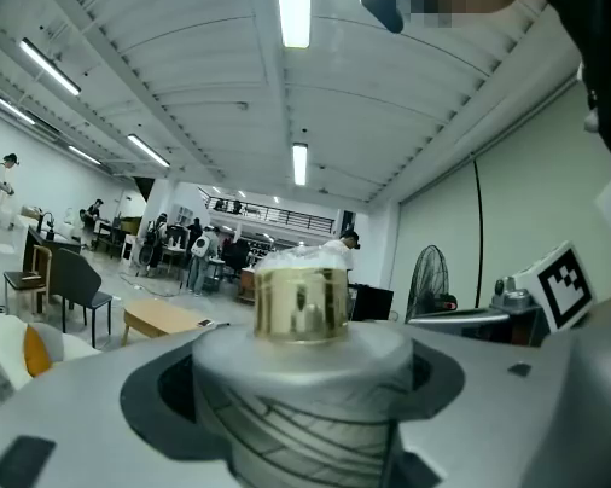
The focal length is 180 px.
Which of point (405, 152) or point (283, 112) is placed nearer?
point (283, 112)

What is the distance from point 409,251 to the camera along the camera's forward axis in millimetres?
2711

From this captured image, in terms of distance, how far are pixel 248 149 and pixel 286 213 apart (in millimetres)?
2770

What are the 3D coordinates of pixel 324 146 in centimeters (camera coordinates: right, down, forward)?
(30.4, -152.7, 262.1)

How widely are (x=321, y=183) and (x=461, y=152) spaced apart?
278.1 centimetres

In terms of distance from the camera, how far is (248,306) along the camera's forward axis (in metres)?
3.716

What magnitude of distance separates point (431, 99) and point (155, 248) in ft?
17.360

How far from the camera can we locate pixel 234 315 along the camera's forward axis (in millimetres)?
2957

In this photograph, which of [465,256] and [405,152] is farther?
[405,152]

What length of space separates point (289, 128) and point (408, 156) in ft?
6.065

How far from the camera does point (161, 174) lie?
13.154 ft

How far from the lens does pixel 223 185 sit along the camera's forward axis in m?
4.345

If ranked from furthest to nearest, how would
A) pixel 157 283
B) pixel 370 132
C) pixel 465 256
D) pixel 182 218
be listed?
pixel 182 218 > pixel 157 283 > pixel 370 132 > pixel 465 256

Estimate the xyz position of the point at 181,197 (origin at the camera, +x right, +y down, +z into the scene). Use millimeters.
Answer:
(-3585, -1304, 4525)

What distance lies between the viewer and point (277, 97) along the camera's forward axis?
1567 millimetres

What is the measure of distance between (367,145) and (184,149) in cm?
328.9

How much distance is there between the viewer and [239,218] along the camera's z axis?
533.7 cm

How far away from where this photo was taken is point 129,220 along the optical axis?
3.982 meters

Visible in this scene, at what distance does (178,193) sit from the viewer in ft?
14.495

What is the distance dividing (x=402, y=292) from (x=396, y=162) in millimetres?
2098

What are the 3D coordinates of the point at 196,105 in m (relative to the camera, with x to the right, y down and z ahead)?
(-1.537, -1.929, 1.895)

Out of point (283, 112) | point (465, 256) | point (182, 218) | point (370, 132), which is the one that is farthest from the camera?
point (182, 218)

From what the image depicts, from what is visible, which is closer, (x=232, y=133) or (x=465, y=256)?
(x=465, y=256)
